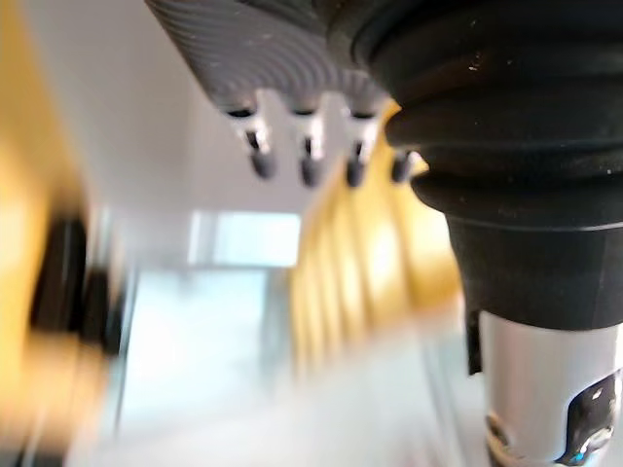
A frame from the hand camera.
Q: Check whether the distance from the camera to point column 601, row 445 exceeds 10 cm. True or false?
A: false
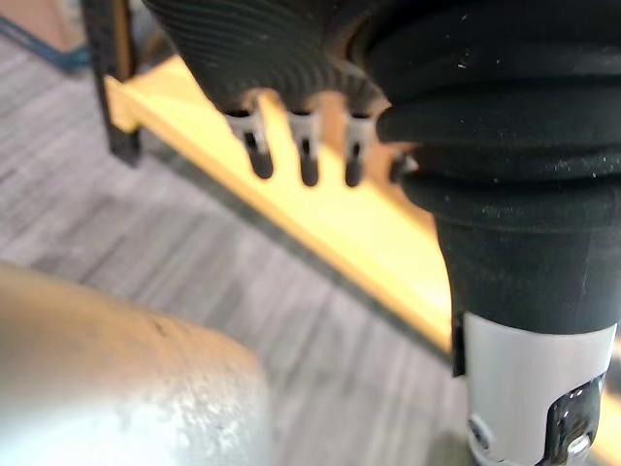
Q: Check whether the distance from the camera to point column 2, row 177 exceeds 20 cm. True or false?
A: true
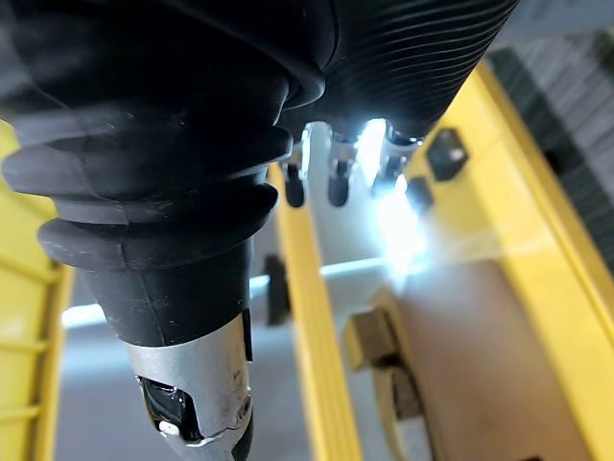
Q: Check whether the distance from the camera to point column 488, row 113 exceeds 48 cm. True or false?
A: true
